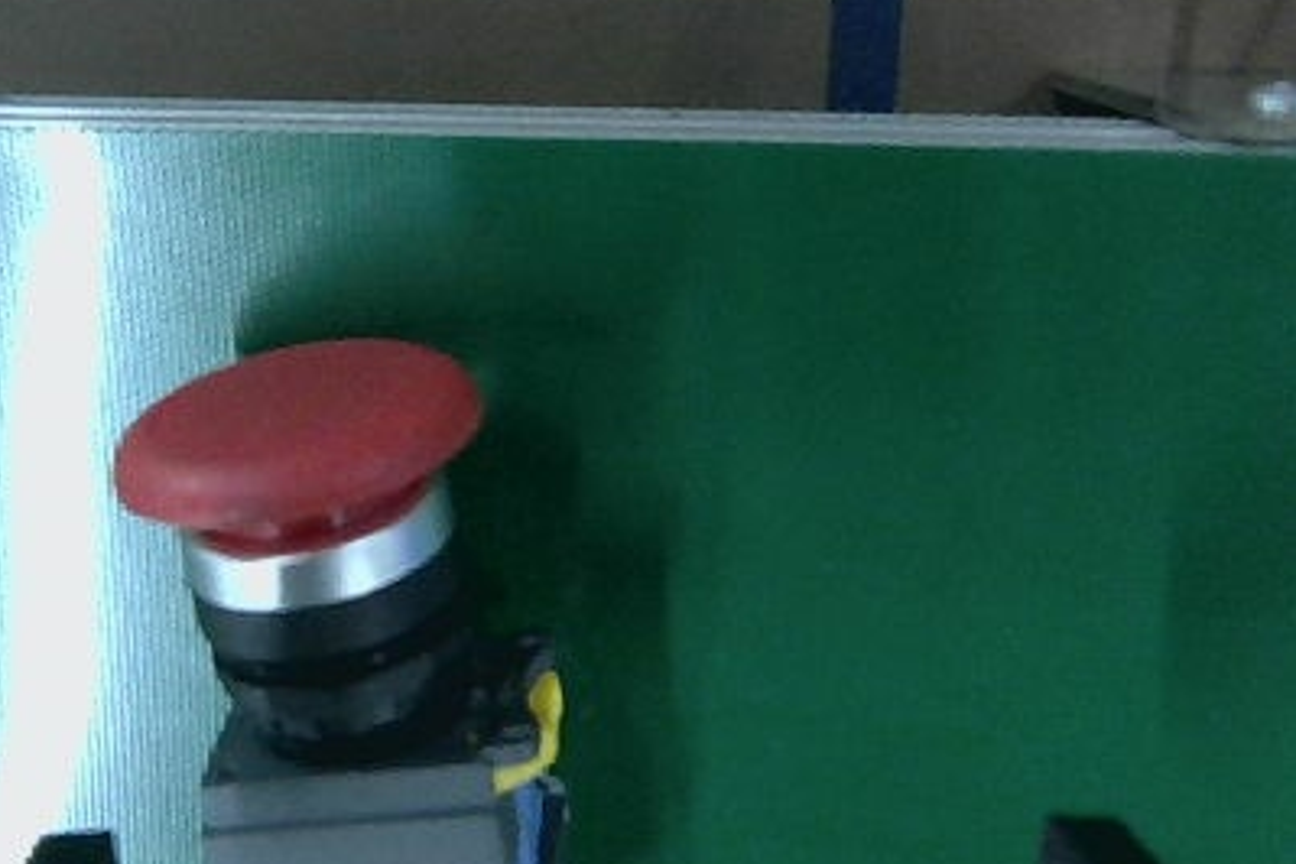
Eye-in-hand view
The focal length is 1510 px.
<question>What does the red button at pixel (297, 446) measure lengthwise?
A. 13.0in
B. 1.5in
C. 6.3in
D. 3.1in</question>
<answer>B.</answer>
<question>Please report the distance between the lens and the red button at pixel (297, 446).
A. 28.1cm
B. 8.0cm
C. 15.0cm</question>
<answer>C.</answer>
